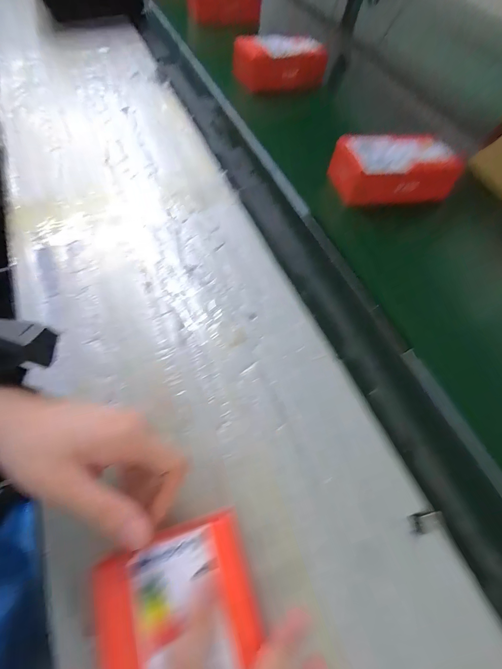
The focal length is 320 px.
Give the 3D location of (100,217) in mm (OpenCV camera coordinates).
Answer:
(-207, -161, 443)

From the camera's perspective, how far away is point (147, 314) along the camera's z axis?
0.372m

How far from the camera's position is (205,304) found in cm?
38.1

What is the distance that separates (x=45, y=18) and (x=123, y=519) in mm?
1292

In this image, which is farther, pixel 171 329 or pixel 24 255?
pixel 24 255

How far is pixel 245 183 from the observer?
19.46 inches

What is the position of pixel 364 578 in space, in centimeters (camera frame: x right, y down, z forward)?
(9.0, 19.2, 25.3)

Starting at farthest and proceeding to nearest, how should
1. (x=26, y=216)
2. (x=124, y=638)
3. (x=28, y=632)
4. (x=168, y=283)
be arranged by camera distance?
(x=26, y=216)
(x=168, y=283)
(x=28, y=632)
(x=124, y=638)

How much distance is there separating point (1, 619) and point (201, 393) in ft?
0.742

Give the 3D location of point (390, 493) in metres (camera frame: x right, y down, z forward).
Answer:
(0.126, 0.144, 0.290)

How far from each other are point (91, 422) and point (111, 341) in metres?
0.146

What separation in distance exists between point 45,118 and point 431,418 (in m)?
0.772

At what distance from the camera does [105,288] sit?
39.0 centimetres

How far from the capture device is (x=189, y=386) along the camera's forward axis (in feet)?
1.083

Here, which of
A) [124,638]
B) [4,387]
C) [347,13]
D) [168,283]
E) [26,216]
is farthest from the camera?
[347,13]

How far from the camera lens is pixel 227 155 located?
20.77 inches

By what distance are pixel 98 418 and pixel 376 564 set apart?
0.805 ft

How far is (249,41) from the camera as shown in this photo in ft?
2.133

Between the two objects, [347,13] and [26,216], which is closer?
[26,216]

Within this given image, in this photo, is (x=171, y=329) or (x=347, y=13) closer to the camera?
(x=171, y=329)

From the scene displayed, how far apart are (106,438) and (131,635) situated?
0.114 meters

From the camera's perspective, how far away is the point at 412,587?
0.252 meters

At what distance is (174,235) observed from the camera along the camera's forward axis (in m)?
0.437
